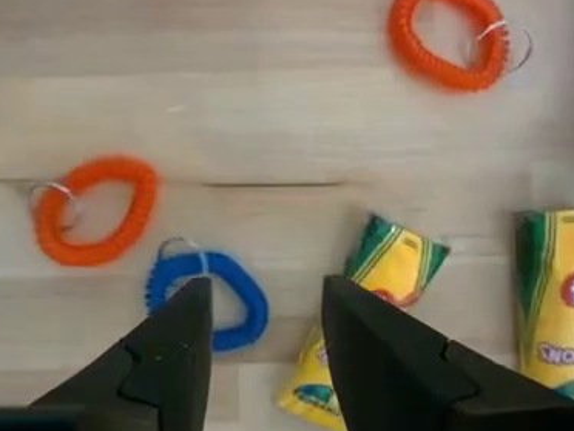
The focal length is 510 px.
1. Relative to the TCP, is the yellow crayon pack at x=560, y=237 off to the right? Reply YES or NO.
YES
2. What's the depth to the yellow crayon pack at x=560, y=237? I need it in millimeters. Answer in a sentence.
The yellow crayon pack at x=560, y=237 has a depth from the camera of 212 millimeters.
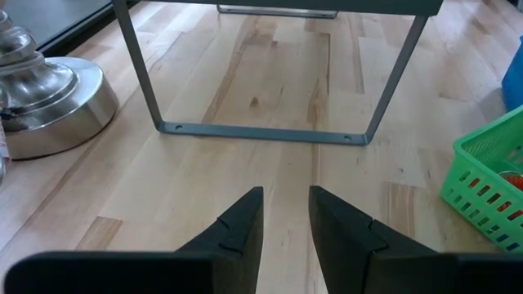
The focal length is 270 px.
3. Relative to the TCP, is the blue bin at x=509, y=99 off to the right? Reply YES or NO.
YES
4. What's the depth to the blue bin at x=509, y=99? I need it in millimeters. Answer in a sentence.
The blue bin at x=509, y=99 has a depth from the camera of 301 millimeters.
